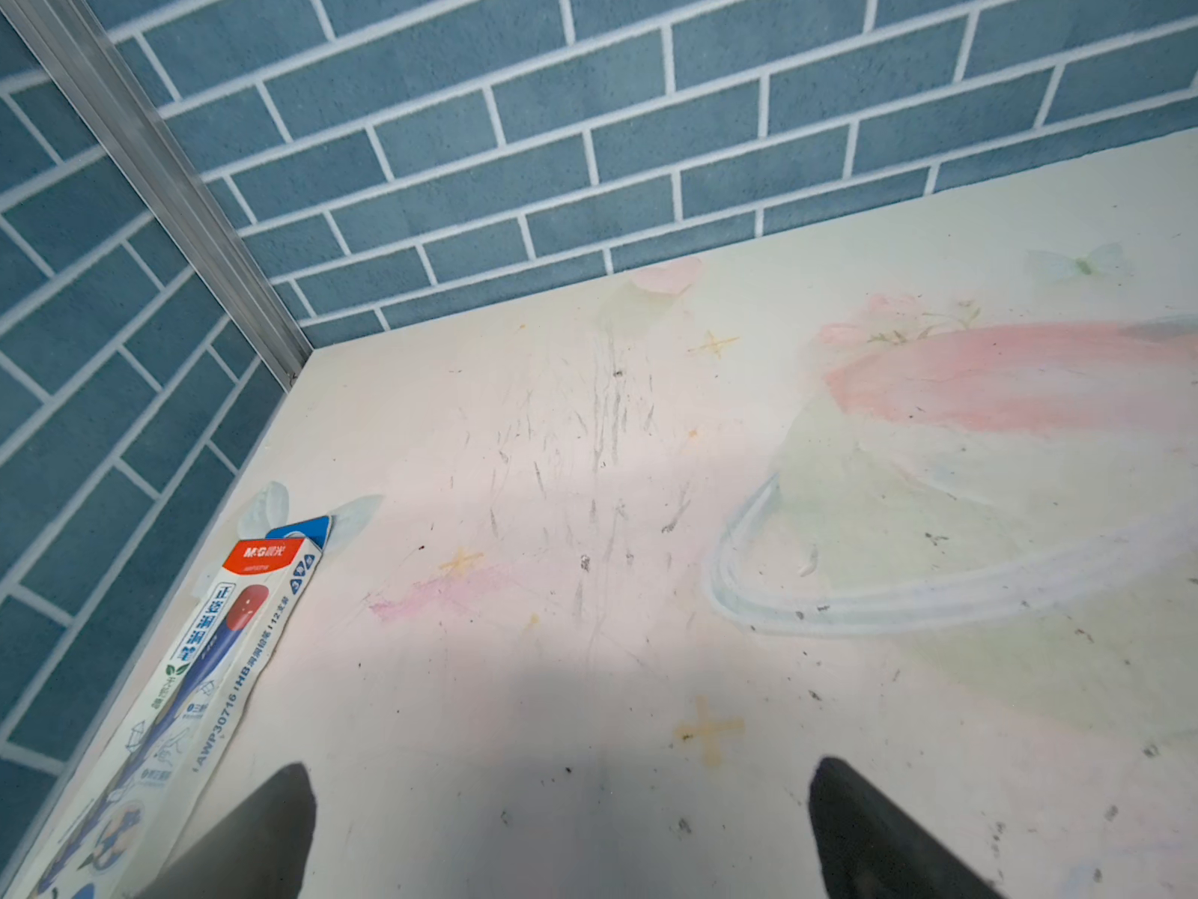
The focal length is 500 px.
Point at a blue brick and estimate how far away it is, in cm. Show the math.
Pixel: (609, 79)
Edge pixels: (500, 115), (662, 61)
Size in the image = sqrt((662 - 500)^2 + (115 - 61)^2) = 171 px
True size ≈ 12.0 cm
Depth = focal length * true size / size in the image = 500 * 12.0 / 171 = 35.1 cm
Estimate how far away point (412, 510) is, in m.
0.294
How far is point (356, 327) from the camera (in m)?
0.501
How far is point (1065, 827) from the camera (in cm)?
13.8
